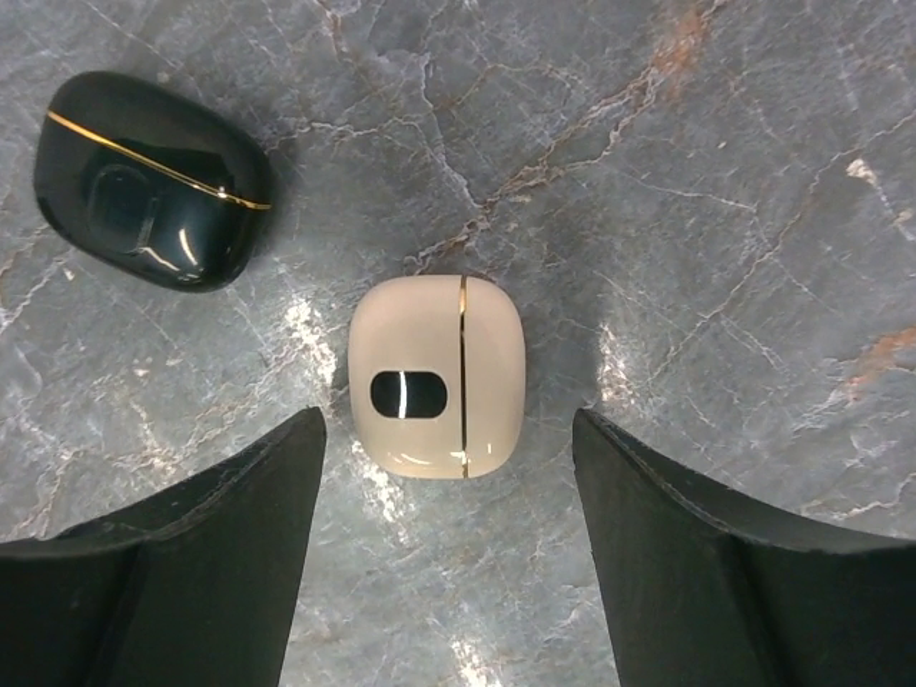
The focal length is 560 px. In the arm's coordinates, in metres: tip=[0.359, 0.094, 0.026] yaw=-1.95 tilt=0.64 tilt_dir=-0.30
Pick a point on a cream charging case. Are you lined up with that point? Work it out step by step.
Cream charging case: pixel (437, 342)
Where the gripper would land if lowered straight down: (448, 422)
Gap right in the image ≈ -0.001 m
Gap up in the image ≈ 0.024 m
Image right, in the arm's axes = (cos(yaw), sin(yaw)) = (cos(-1.95), sin(-1.95)) = (-0.370, -0.929)
Image up, in the arm's axes = (-sin(yaw), cos(yaw)) = (0.929, -0.370)
Move = gap right · image right + gap up · image up = -0.001 · (-0.370, -0.929) + 0.024 · (0.929, -0.370) = (0.023, -0.008) m
Goal = tip + move = (0.359, 0.094) + (0.023, -0.008) = (0.382, 0.086) m
Length of the move = √(0.023² + (-0.008)²) = 0.024 m
Lined up (within 0.02 m)? 0.024 ≥ 0.02, so no
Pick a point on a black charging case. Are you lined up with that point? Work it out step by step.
Black charging case: pixel (148, 182)
Where the gripper would land if lowered straight down: (448, 422)
Gap right in the image ≈ -0.067 m
Gap up in the image ≈ 0.062 m
Image right, in the arm's axes = (cos(yaw), sin(yaw)) = (cos(-1.95), sin(-1.95)) = (-0.370, -0.929)
Image up, in the arm's axes = (-sin(yaw), cos(yaw)) = (0.929, -0.370)
Move = gap right · image right + gap up · image up = -0.067 · (-0.370, -0.929) + 0.062 · (0.929, -0.370) = (0.082, 0.039) m
Goal = tip + move = (0.359, 0.094) + (0.082, 0.039) = (0.441, 0.133) m
Length of the move = √(0.082² + 0.039²) = 0.091 m
Lined up (within 0.02 m)? 0.091 ≥ 0.02, so no
